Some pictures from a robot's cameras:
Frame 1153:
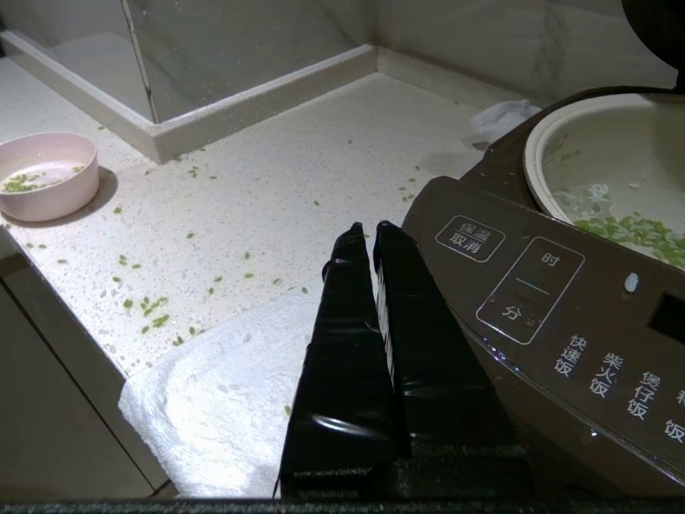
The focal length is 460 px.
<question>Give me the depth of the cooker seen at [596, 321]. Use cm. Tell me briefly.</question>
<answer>Measured from the camera, the cooker seen at [596, 321] is 16.1 centimeters away.</answer>
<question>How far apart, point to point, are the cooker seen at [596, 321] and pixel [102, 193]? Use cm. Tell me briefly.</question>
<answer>The segment joining the cooker seen at [596, 321] and pixel [102, 193] has a length of 51.5 centimeters.</answer>
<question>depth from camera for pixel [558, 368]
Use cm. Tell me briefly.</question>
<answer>In camera coordinates, pixel [558, 368] has a depth of 15.3 centimeters.</answer>
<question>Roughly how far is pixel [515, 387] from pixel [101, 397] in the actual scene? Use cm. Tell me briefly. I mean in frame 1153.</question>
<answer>distance from pixel [515, 387] to pixel [101, 397] is roughly 73.9 centimeters</answer>
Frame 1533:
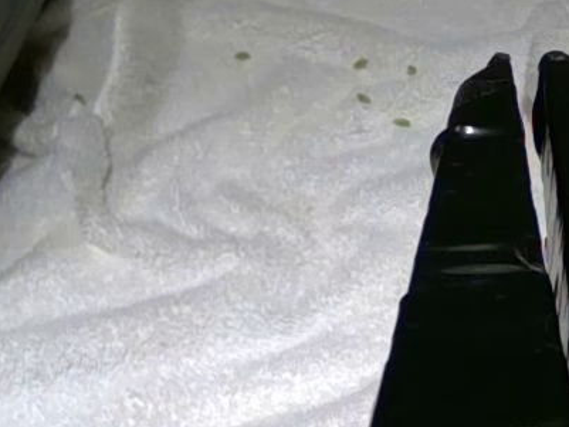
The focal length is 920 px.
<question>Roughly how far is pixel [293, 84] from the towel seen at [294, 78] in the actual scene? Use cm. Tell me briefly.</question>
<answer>Measured point to point, pixel [293, 84] and the towel seen at [294, 78] are 0.5 centimeters apart.</answer>
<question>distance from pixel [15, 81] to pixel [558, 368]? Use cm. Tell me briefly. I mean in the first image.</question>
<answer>distance from pixel [15, 81] to pixel [558, 368] is roughly 86.6 centimeters</answer>
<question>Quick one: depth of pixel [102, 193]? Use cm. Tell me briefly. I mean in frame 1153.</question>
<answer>Pixel [102, 193] appears at a camera distance of 51.9 centimeters.</answer>
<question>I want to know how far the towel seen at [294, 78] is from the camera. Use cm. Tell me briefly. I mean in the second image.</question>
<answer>The towel seen at [294, 78] is at a depth of 45.4 centimeters.</answer>
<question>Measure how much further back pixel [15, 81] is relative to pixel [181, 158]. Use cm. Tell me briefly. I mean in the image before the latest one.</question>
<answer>The depth of pixel [15, 81] exceeds that of pixel [181, 158] by 14.2 centimeters.</answer>
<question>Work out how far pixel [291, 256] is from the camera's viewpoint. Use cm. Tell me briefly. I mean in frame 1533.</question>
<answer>Measured from the camera, pixel [291, 256] is 38.3 centimeters away.</answer>
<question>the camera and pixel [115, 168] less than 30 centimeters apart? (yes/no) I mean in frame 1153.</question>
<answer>No.</answer>
